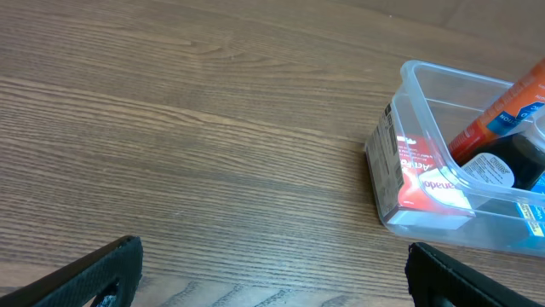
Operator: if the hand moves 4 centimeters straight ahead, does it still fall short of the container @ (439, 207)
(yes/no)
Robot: yes
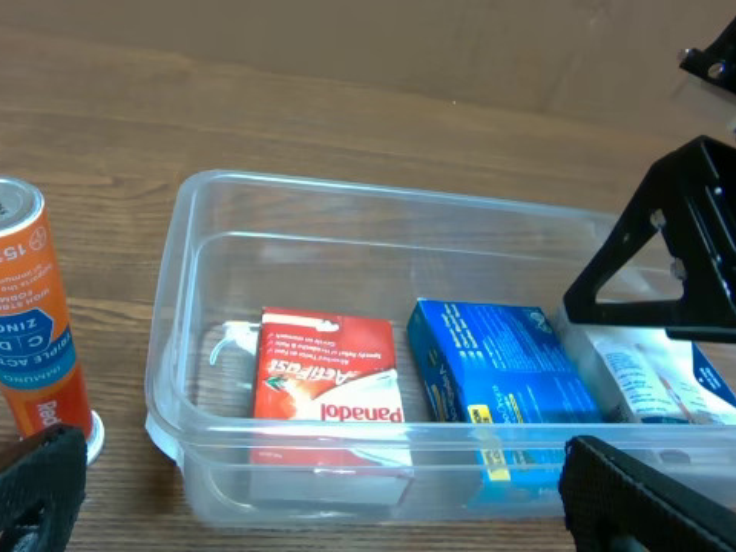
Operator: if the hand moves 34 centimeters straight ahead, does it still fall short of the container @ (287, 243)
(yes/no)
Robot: no
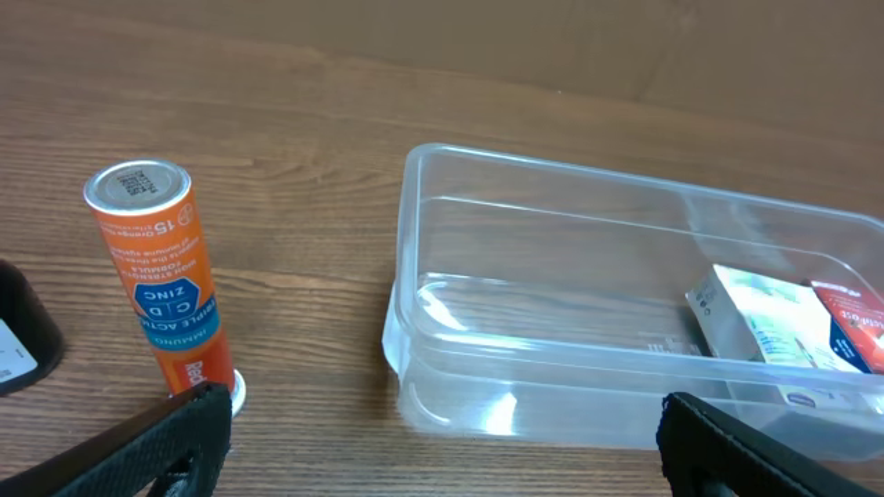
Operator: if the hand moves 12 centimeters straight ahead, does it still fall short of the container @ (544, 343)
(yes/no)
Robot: no
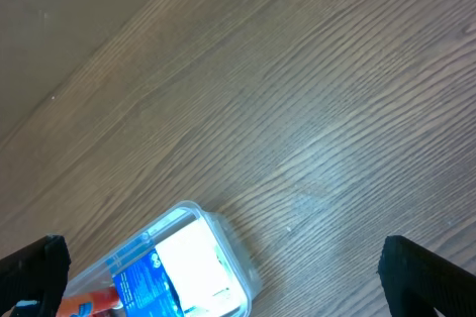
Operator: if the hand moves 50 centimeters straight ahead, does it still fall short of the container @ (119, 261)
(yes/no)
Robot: no
